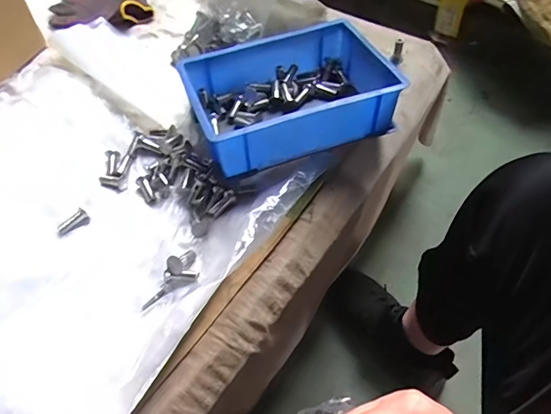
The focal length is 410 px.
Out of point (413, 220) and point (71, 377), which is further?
point (413, 220)

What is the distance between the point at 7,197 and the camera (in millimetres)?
477

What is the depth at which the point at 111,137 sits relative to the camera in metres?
0.55

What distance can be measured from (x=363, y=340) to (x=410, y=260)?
171mm

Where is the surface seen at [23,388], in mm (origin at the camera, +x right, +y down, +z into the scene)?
(-221, 159, 362)

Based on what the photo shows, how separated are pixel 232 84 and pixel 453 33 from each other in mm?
743

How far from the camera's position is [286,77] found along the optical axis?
0.58 meters

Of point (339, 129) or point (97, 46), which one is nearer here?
point (339, 129)

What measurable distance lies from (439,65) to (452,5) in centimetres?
48.1

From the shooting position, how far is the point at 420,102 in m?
0.59

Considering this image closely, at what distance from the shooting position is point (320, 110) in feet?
1.50

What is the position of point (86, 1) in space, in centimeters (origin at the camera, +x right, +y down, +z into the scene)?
(-31.8, -34.4, 69.3)

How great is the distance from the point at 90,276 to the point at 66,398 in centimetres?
12.2

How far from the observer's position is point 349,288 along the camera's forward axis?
72.8 centimetres

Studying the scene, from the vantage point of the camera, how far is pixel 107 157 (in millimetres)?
532

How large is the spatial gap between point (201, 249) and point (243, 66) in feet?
0.84

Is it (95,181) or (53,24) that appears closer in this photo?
(95,181)

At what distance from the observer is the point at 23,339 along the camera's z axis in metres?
0.39

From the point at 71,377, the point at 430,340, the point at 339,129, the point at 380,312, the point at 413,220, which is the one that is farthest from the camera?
the point at 413,220

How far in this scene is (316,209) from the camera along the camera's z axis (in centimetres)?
49.8

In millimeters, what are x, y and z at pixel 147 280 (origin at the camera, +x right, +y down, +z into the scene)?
(-133, 76, 431)

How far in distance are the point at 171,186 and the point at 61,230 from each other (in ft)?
0.43

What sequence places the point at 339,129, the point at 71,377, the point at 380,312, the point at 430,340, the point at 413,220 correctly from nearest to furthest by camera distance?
the point at 71,377, the point at 339,129, the point at 430,340, the point at 380,312, the point at 413,220
